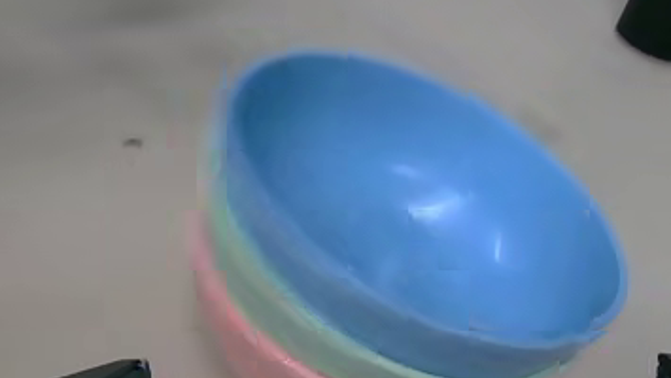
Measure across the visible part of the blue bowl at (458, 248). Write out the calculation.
True size ≈ 13.5 cm
Edges: (228, 92), (593, 340)
Size in pixels = √((593 − 228)² + (340 − 92)²) = 441 px
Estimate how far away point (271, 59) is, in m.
0.251
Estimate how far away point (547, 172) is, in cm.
28.6
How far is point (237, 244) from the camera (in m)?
0.220
